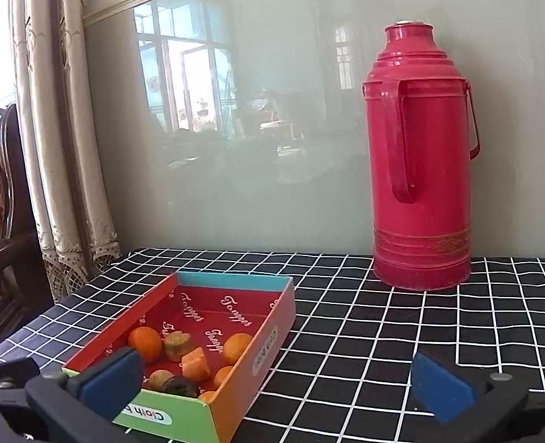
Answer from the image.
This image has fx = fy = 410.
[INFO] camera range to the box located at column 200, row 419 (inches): 11.3
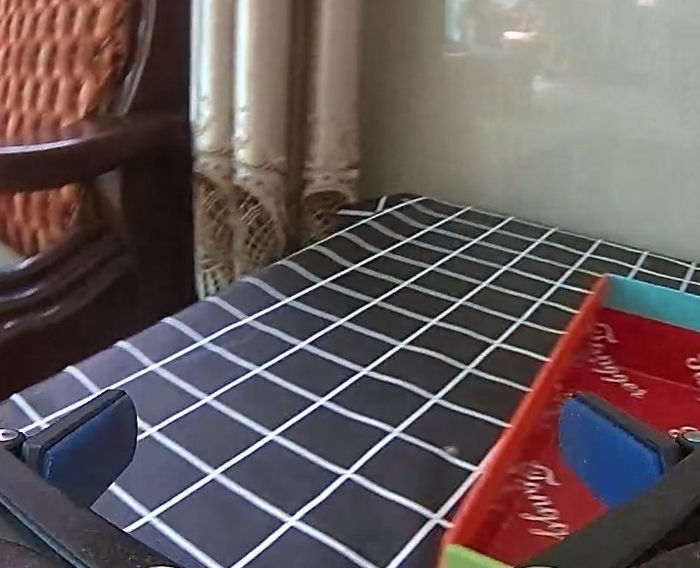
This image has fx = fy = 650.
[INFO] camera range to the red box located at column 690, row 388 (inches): 13.2
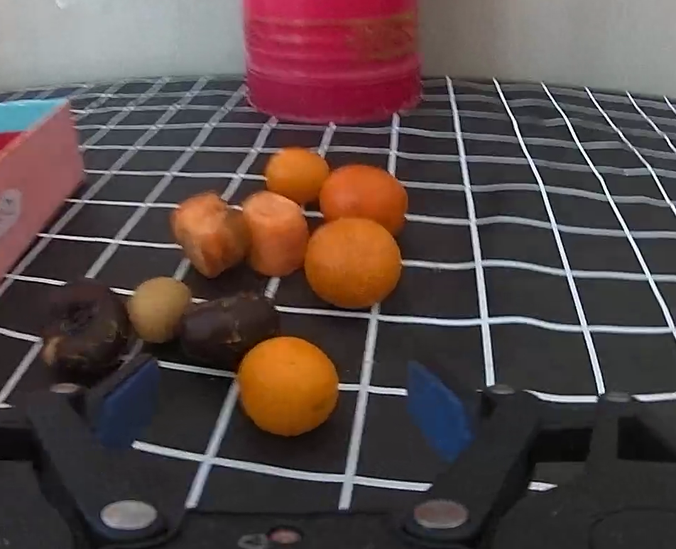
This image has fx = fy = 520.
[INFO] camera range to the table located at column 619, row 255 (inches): 9.6
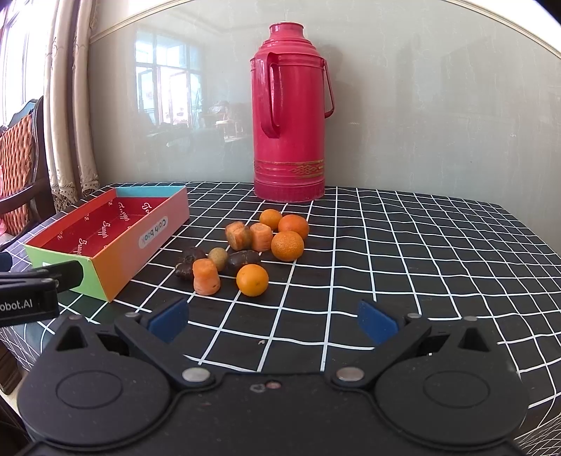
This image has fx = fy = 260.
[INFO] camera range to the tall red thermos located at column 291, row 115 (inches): 16.3
